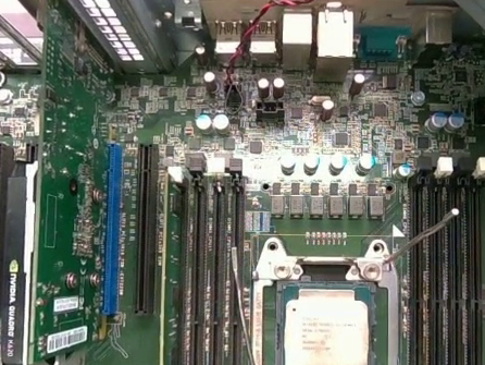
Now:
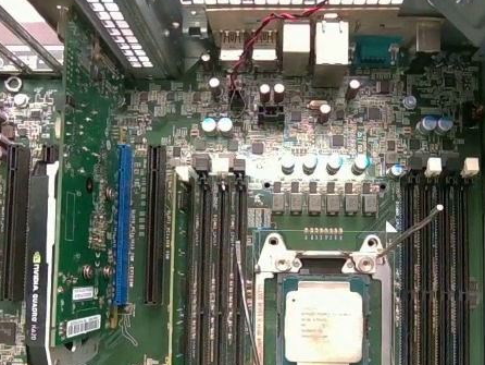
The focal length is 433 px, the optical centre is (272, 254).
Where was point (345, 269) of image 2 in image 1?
[349, 276]
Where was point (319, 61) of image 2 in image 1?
[321, 54]
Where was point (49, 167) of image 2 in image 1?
[29, 167]
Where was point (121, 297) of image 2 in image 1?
[110, 306]
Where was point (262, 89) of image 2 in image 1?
[261, 84]
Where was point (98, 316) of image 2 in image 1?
[84, 328]
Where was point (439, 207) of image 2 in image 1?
[455, 211]
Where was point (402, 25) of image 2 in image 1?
[411, 15]
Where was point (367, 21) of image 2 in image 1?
[373, 10]
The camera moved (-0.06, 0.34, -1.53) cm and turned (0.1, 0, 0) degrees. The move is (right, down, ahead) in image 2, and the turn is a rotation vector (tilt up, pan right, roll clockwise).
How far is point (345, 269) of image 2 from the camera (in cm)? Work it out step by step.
Match in image 1: (349, 276)
Lens distortion: small
Corrected for the turn = (349, 276) rotated by (-0.1, 0, 0) degrees = (349, 277)
Shift in y = 277 − 269 = 8 px, too small to triangulate
Estimated depth ≈ 24.0 cm
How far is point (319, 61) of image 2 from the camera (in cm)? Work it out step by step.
Match in image 1: (321, 54)
Lens distortion: small
Corrected for the turn = (321, 54) rotated by (-0.1, 0, 0) degrees = (321, 55)
Shift in y = 55 − 61 = -6 px, too small to triangulate
Estimated depth ≈ 22.1 cm
